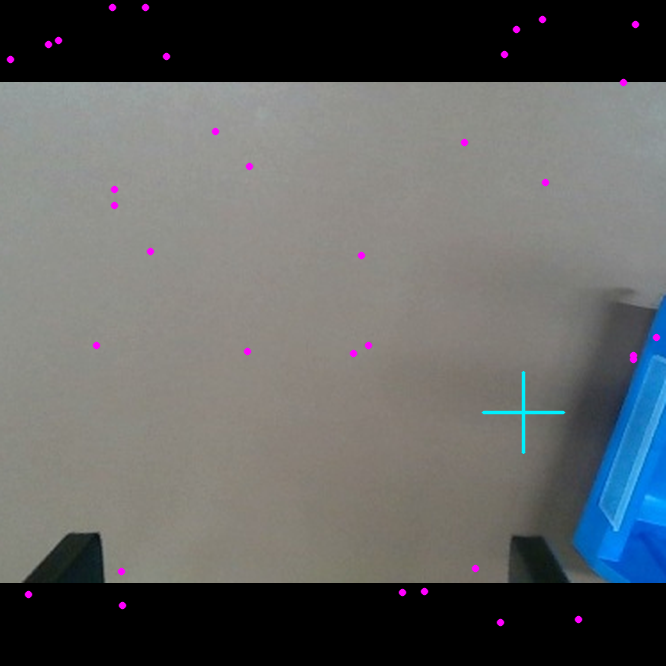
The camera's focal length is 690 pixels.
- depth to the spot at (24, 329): 64.7 centimetres
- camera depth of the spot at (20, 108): 59.4 centimetres
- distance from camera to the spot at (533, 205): 58.7 centimetres
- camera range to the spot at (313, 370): 63.9 centimetres
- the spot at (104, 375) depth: 65.4 centimetres
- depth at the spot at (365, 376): 63.8 centimetres
